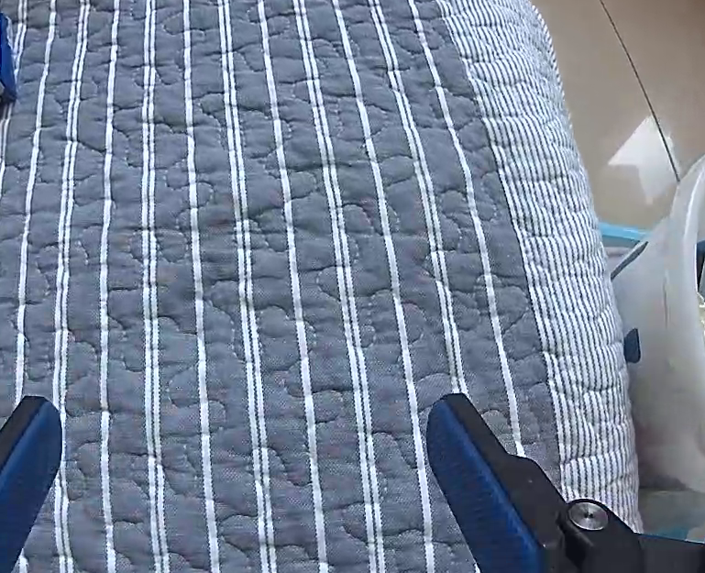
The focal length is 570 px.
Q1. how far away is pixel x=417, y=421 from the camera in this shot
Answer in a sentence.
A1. From the viewpoint of this photo, pixel x=417, y=421 is 229 mm away.

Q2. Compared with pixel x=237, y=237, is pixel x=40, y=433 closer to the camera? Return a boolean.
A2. True

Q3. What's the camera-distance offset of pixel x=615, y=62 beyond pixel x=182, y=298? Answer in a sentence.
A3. Pixel x=615, y=62 sits deeper in the scene than pixel x=182, y=298, by 417 mm.

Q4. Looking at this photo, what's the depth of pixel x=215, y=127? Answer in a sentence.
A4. Pixel x=215, y=127 has a depth from the camera of 263 mm.

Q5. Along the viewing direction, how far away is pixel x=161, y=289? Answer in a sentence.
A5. The z-distance from the camera to pixel x=161, y=289 is 236 mm.

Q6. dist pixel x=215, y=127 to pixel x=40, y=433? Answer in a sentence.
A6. Between pixel x=215, y=127 and pixel x=40, y=433, the distance is 202 mm.

